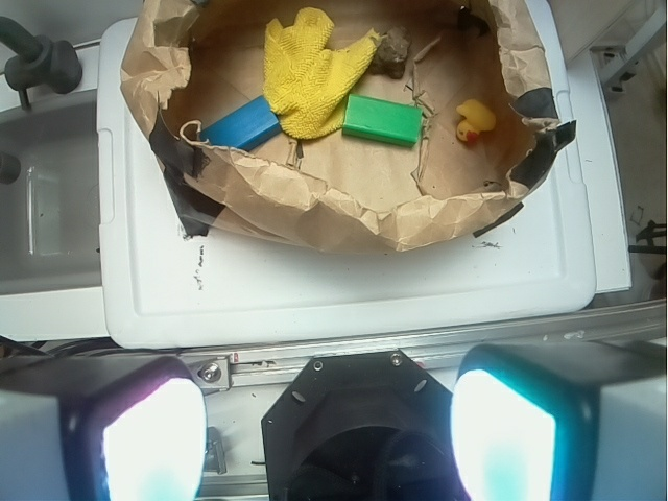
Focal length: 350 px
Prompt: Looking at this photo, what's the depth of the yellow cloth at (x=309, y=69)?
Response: 258 mm.

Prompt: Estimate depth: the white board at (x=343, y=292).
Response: 282 mm.

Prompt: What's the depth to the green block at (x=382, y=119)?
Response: 272 mm.

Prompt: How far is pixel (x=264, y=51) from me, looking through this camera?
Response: 289 mm.

